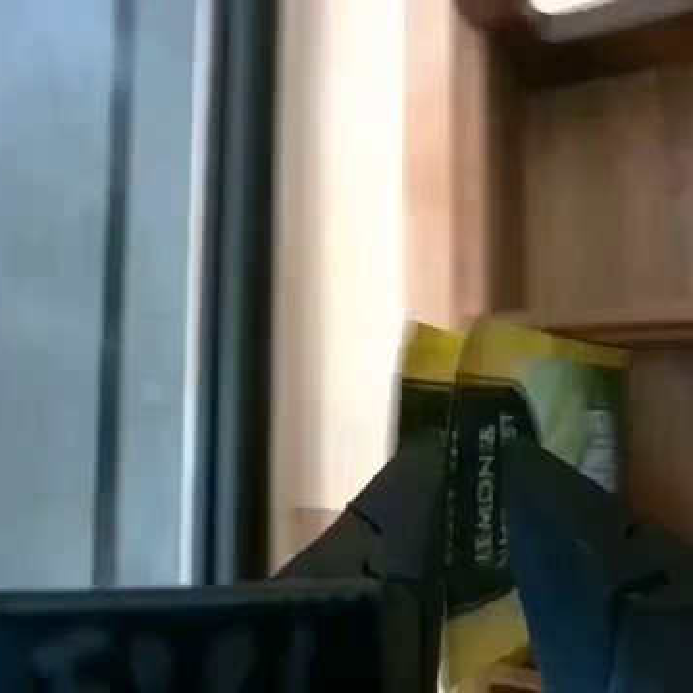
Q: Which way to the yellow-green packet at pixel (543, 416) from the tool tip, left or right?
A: Right, that's it.
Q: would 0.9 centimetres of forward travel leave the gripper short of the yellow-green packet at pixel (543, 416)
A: Yes.
